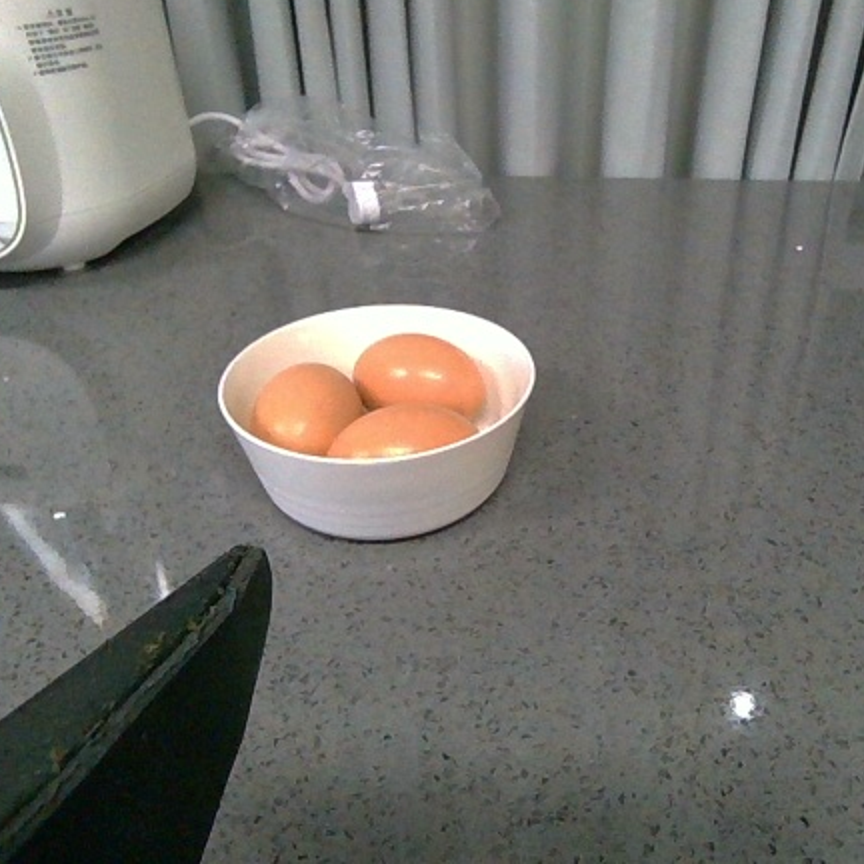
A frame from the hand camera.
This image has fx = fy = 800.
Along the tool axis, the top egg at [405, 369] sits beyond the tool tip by 212 mm.
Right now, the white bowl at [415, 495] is 177 mm from the gripper tips.
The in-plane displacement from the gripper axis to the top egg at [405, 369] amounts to 54 mm to the left and 85 mm down.
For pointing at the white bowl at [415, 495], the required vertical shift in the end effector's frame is down.
